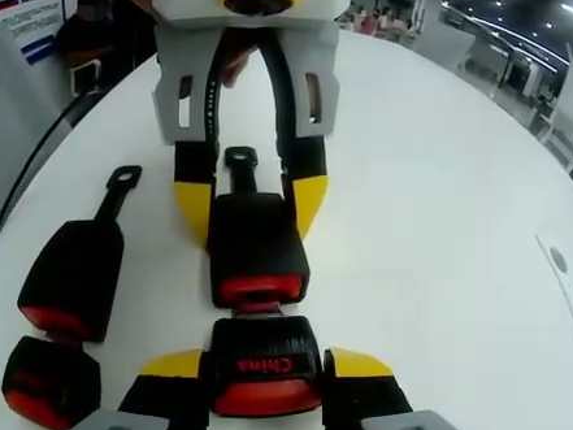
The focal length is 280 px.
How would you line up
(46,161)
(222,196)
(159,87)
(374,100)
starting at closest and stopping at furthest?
(159,87), (222,196), (46,161), (374,100)

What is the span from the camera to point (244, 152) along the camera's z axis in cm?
21.9

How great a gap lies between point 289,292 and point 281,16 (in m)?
0.13

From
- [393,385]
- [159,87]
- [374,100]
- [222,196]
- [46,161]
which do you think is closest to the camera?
[393,385]

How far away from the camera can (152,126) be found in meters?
0.27

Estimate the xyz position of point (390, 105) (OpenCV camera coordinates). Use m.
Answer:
(0.164, -0.171, 0.386)

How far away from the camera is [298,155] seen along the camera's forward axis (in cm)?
14.7

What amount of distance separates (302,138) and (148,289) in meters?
0.12

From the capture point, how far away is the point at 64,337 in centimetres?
10.0

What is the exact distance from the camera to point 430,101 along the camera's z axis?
0.46 metres

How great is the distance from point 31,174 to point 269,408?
12.18 inches

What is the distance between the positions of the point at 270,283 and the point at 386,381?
0.239ft

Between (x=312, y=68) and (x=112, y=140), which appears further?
(x=112, y=140)

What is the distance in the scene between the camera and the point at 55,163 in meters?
0.21

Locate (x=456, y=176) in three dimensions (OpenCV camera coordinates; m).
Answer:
(0.207, -0.051, 0.286)

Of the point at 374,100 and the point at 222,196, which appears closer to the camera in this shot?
the point at 222,196

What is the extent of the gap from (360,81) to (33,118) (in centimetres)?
51.1

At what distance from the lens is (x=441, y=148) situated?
32.1cm

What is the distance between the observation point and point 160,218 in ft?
0.60

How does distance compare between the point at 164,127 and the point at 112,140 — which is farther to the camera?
the point at 112,140

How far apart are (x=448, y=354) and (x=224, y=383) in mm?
145

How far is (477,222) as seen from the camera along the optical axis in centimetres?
23.9

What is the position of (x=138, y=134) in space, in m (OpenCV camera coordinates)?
(-0.155, -0.090, 0.256)
